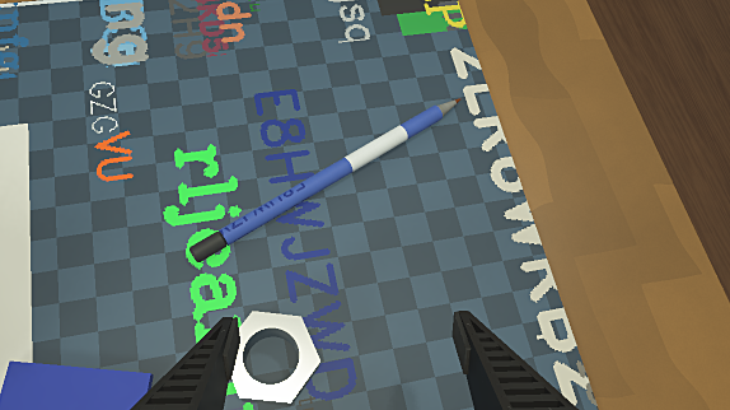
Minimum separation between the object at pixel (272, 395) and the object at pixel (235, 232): 0.033 m
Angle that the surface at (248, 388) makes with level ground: 0°
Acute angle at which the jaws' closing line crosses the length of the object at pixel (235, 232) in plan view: 34°
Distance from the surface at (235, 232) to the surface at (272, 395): 0.070 m
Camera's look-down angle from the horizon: 64°
